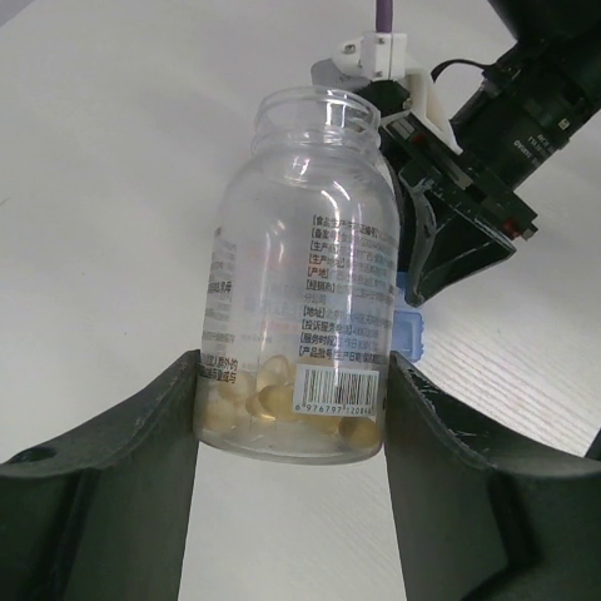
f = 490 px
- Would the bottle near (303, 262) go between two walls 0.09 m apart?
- Yep
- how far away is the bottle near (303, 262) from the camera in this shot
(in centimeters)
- Around 11.9 cm
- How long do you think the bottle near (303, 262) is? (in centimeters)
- Around 9.4 cm
